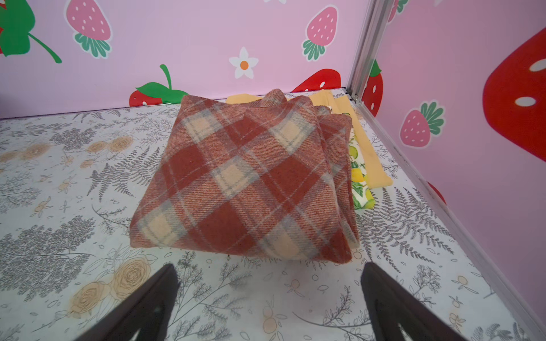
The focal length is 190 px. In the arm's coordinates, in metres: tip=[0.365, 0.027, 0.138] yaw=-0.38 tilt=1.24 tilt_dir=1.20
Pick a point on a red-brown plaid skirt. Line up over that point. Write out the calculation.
Red-brown plaid skirt: at (251, 177)
Going straight down, the gripper lands at: (270, 319)
Error right in the image ≈ -0.020 m
Error up in the image ≈ 0.114 m
Image right, in the arm's axes = (cos(yaw), sin(yaw)) = (cos(-0.38), sin(-0.38)) = (0.929, -0.371)
Image up, in the arm's axes = (-sin(yaw), cos(yaw)) = (0.371, 0.929)
Move = error right × image right + error up × image up = -0.020 × (0.929, -0.371) + 0.114 × (0.371, 0.929) = (0.024, 0.113) m
Goal = tip + move = (0.365, 0.027) + (0.024, 0.113) = (0.389, 0.140) m
Length of the move = √(0.024² + 0.113²) = 0.116 m
Lined up to begin with (within 0.02 m)? 0.116 ≥ 0.02, so no
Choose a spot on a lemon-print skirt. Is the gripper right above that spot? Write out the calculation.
Lemon-print skirt: at (359, 180)
Going straight down, the gripper lands at: (270, 319)
Error right in the image ≈ 0.117 m
Error up in the image ≈ 0.128 m
Image right, in the arm's axes = (cos(yaw), sin(yaw)) = (cos(-0.38), sin(-0.38)) = (0.929, -0.371)
Image up, in the arm's axes = (-sin(yaw), cos(yaw)) = (0.371, 0.929)
Move = error right × image right + error up × image up = 0.117 × (0.929, -0.371) + 0.128 × (0.371, 0.929) = (0.156, 0.076) m
Goal = tip + move = (0.365, 0.027) + (0.156, 0.076) = (0.521, 0.103) m
Length of the move = √(0.156² + 0.076²) = 0.174 m
Lined up (within 0.02 m)? 0.174 ≥ 0.02, so no
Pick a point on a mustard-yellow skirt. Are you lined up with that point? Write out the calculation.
Mustard-yellow skirt: at (370, 153)
Going straight down, the gripper lands at: (270, 319)
Error right in the image ≈ 0.166 m
Error up in the image ≈ 0.199 m
Image right, in the arm's axes = (cos(yaw), sin(yaw)) = (cos(-0.38), sin(-0.38)) = (0.929, -0.371)
Image up, in the arm's axes = (-sin(yaw), cos(yaw)) = (0.371, 0.929)
Move = error right × image right + error up × image up = 0.166 × (0.929, -0.371) + 0.199 × (0.371, 0.929) = (0.228, 0.123) m
Goal = tip + move = (0.365, 0.027) + (0.228, 0.123) = (0.593, 0.150) m
Length of the move = √(0.228² + 0.123²) = 0.259 m
Lined up (within 0.02 m)? 0.259 ≥ 0.02, so no
